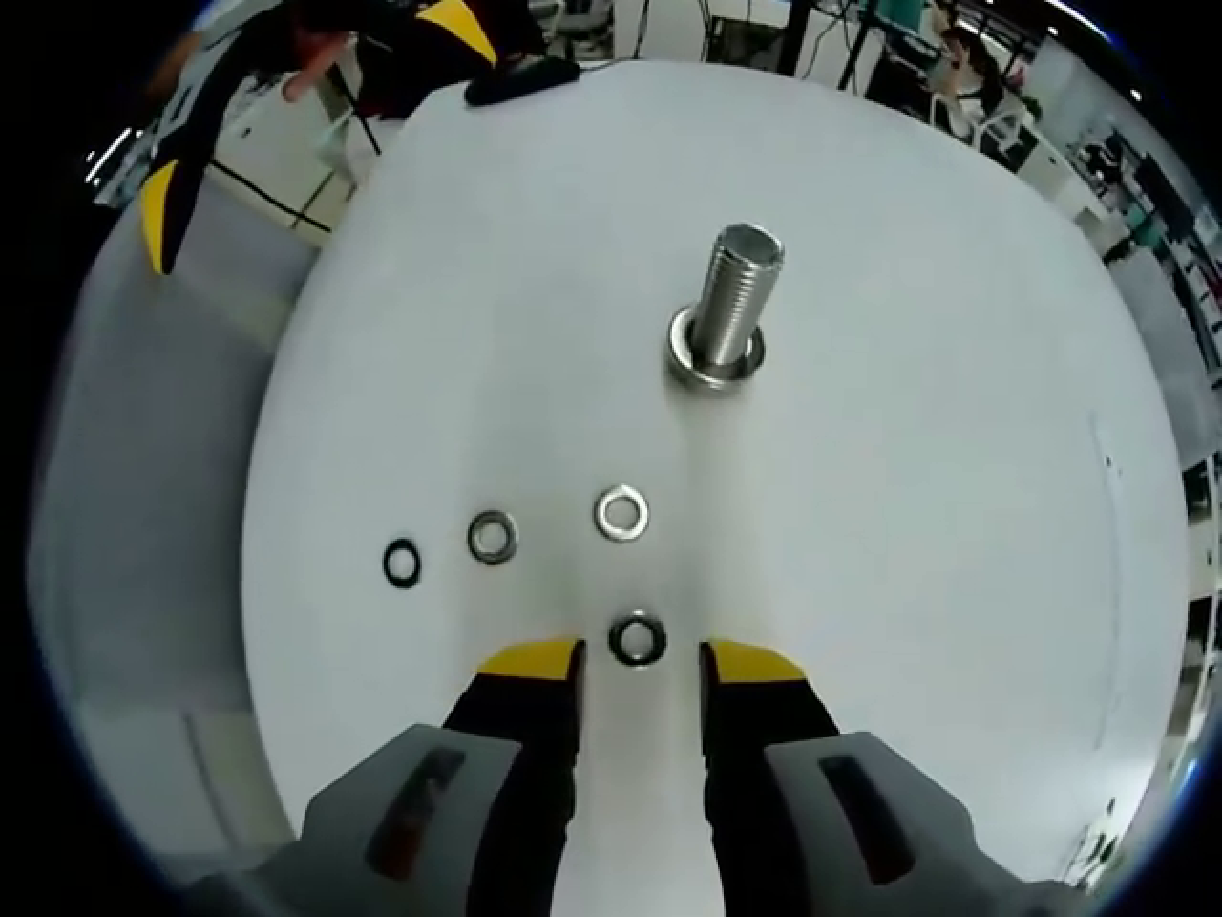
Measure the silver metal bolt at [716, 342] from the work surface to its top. Approximately 6.6 cm
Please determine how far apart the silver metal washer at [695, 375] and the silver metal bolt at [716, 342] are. Approximately 1.6 cm
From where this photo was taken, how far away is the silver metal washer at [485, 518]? Approximately 13.7 cm
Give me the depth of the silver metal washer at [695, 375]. Approximately 13.7 cm
